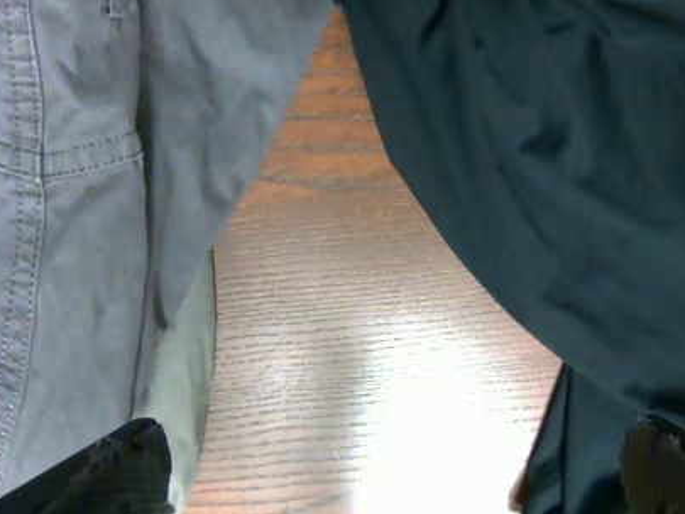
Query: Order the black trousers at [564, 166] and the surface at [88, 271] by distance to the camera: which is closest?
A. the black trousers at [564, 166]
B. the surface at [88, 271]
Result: B
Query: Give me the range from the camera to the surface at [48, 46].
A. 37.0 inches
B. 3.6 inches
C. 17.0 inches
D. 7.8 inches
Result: D
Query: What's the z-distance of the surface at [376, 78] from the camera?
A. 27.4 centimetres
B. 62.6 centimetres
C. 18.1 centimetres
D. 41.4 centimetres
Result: A
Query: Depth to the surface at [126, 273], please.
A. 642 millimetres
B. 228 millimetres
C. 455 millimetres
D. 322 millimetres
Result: B
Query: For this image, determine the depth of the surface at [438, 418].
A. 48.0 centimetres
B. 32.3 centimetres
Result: B
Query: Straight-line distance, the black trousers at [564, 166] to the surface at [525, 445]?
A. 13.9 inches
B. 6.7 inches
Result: B
